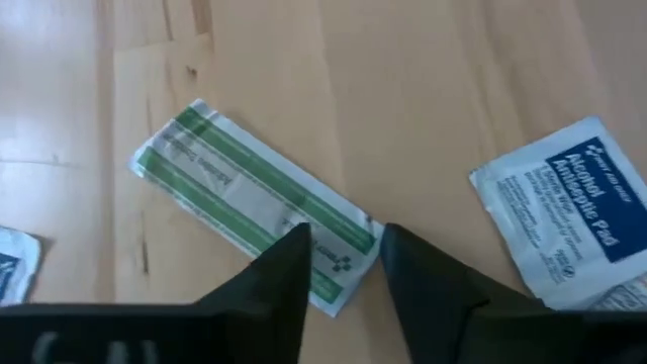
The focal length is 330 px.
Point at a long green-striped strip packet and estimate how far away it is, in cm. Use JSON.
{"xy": [243, 197], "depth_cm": 11.6}
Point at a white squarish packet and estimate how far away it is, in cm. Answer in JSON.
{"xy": [561, 222], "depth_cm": 10.1}
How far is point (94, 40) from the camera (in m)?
0.133
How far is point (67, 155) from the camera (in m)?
0.127
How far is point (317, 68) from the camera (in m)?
0.120
